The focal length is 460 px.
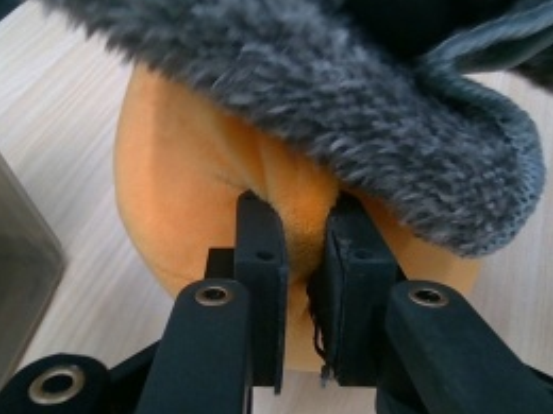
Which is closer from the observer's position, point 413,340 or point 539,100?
point 413,340

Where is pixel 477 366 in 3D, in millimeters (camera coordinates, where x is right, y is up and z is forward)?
(25, -20, 58)

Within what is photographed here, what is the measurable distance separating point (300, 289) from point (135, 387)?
1.68 inches

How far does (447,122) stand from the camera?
81 mm

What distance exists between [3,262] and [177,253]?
139 mm

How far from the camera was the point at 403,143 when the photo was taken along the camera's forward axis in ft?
0.26

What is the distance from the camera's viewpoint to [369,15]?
78 millimetres

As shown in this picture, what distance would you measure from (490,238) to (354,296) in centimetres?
3.2

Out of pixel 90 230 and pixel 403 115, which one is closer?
pixel 403 115

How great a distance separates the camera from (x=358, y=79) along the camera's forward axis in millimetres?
72

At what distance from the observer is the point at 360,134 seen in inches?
2.96

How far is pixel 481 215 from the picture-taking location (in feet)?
0.29

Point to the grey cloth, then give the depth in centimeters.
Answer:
(315,64), 6.8 centimeters

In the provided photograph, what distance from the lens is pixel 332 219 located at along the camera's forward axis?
0.09 m

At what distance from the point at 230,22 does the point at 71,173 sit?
26.1 cm

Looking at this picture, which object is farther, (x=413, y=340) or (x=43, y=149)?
(x=43, y=149)

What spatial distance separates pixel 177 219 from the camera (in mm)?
102

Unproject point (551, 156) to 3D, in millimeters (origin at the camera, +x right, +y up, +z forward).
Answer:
(144, 27, 246)
